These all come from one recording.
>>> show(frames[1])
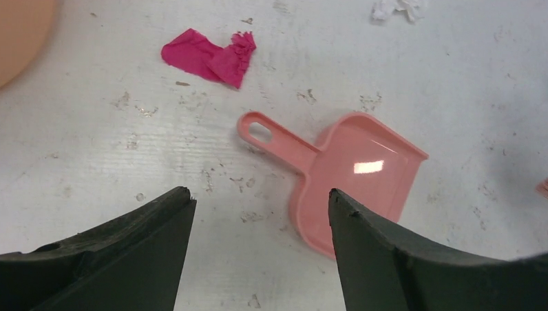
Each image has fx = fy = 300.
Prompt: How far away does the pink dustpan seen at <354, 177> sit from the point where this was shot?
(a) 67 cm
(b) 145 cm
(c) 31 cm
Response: (c)

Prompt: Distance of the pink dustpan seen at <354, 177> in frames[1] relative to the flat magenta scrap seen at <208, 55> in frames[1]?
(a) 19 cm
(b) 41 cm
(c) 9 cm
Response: (a)

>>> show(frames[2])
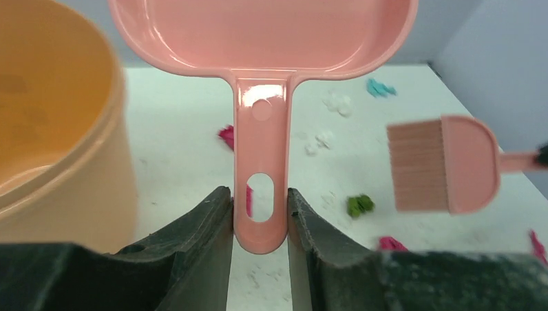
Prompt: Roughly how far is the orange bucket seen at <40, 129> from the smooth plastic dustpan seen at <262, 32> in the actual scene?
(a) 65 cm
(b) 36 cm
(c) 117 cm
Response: (b)

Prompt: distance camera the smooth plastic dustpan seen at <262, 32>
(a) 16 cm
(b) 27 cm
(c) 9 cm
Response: (a)

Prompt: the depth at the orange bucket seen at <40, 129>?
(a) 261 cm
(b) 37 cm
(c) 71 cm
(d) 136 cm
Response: (b)

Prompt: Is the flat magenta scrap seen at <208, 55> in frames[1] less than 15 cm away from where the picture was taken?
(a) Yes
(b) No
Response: (b)

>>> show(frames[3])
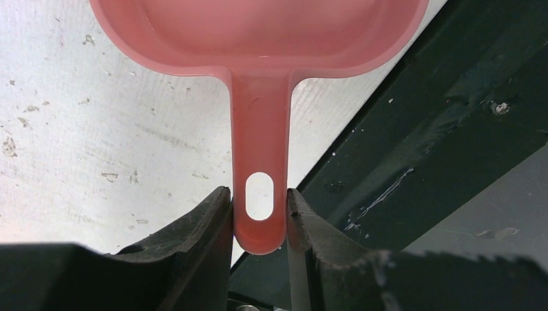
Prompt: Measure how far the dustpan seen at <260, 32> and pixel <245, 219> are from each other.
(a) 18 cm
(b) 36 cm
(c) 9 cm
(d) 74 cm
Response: (c)

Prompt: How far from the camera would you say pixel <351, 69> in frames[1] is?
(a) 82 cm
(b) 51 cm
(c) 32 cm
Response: (c)

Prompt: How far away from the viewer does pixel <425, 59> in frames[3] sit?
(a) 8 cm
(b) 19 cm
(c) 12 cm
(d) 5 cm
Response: (b)

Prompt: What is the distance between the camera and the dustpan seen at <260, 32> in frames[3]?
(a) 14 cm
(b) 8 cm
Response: (a)

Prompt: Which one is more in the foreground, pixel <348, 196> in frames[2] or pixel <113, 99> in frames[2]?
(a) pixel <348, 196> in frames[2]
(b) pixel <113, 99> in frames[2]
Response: (b)

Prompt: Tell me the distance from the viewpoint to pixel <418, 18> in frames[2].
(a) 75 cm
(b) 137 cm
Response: (a)

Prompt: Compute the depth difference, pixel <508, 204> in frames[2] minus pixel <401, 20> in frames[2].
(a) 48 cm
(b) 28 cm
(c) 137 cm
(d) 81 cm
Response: (a)

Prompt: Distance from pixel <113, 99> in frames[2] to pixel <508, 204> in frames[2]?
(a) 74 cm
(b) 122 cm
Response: (a)

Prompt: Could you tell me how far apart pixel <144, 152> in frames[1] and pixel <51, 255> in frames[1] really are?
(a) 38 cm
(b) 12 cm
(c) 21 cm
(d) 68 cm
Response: (c)

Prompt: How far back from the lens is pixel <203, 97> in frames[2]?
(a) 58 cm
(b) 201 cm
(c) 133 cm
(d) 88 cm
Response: (a)

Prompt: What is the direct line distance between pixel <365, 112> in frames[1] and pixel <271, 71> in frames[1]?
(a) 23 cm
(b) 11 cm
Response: (b)

